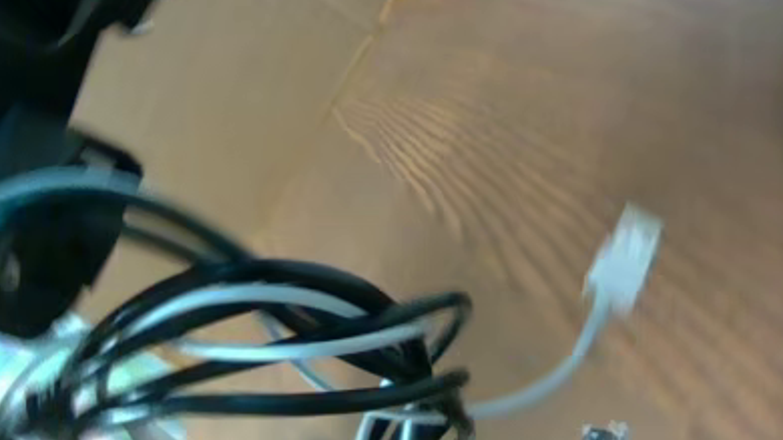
Prompt: Actual length of the white plug located at column 627, row 254, please.
Response: 5.1 cm

Prompt: what is distance of the white plug located at column 627, row 254 to the camera
Response: 34.5 cm

